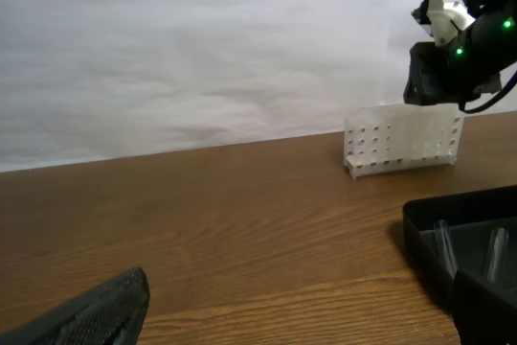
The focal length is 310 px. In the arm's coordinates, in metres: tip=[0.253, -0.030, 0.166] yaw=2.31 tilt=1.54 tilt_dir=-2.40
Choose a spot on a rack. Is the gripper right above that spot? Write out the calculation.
Rack: pixel (404, 144)
Where the gripper would land: below the image
Gap right in the image ≈ 0.136 m
Gap up in the image ≈ 0.381 m
Image right, in the arm's axes = (cos(yaw), sin(yaw)) = (cos(2.31), sin(2.31)) = (-0.674, 0.739)
Image up, in the arm's axes = (-sin(yaw), cos(yaw)) = (-0.739, -0.674)
Move = gap right × image right + gap up × image up = 0.136 × (-0.674, 0.739) + 0.381 × (-0.739, -0.674) = (-0.373, -0.156) m
Target = tip + move = (0.253, -0.030) + (-0.373, -0.156) = (-0.120, -0.186) m
Distance to move = √((-0.373)² + (-0.156)²) = 0.404 m
Lined up (within 0.02 m)? 0.404 ≥ 0.02, so no
